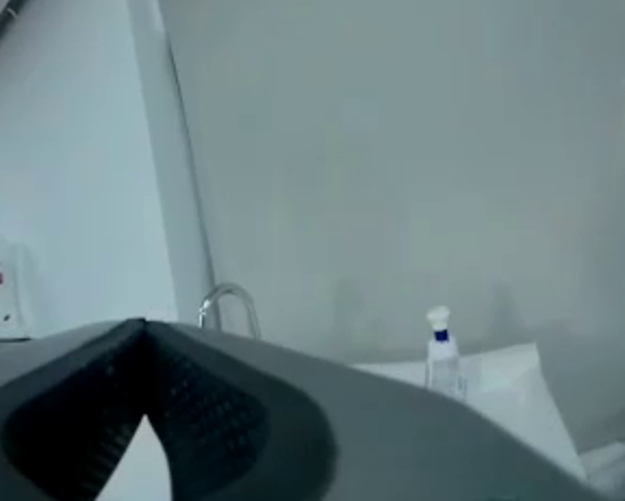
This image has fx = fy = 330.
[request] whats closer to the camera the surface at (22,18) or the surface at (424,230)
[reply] The surface at (424,230)
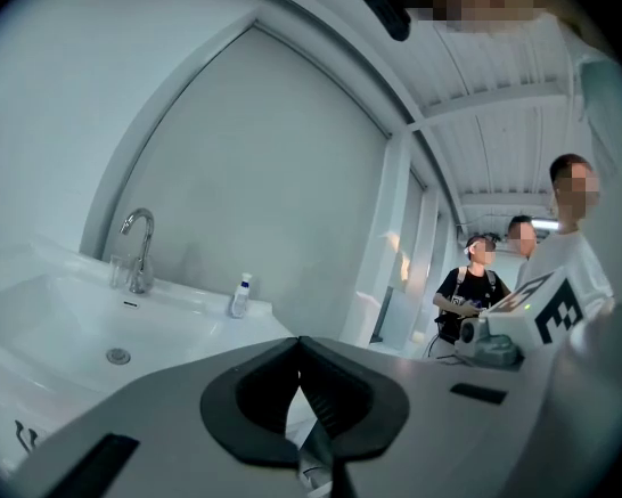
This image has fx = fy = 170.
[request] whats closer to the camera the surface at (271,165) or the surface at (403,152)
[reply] The surface at (271,165)
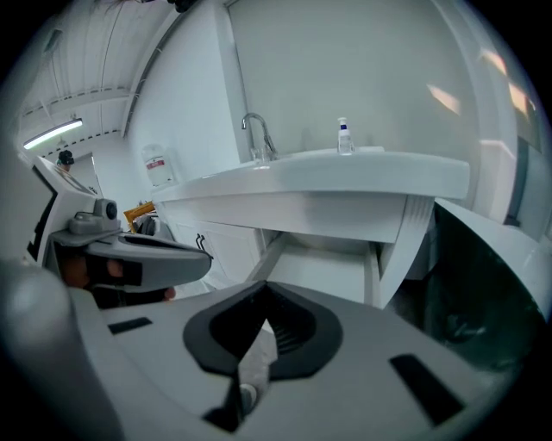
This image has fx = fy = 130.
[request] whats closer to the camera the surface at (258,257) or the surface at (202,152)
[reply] The surface at (258,257)
